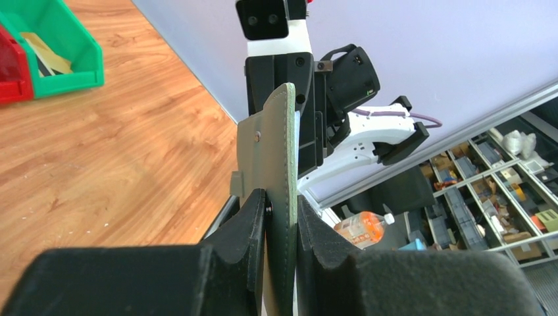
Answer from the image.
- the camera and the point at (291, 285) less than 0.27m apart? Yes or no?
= Yes.
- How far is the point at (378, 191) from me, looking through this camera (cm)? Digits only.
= 276.9
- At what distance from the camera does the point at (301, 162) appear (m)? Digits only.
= 0.240
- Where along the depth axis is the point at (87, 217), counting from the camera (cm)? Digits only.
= 41.3
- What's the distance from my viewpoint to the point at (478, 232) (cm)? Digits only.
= 418.2
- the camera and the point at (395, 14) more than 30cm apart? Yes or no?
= Yes.
